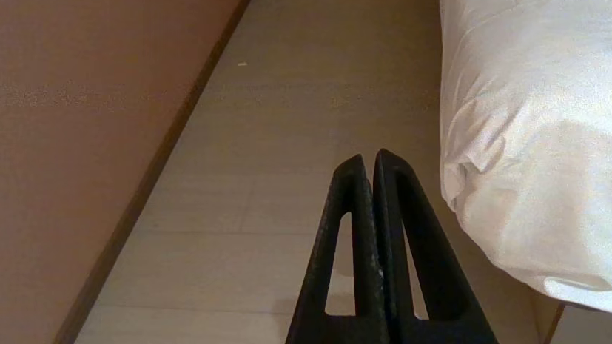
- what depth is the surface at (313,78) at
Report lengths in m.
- 1.413m
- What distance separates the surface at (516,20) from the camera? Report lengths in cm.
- 49.9cm
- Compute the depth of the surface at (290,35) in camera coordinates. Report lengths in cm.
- 160.4cm
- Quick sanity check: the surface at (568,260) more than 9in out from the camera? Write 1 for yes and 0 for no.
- 1
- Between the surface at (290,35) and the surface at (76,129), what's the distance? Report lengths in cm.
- 84.2cm
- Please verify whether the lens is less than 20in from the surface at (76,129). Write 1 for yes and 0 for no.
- 0
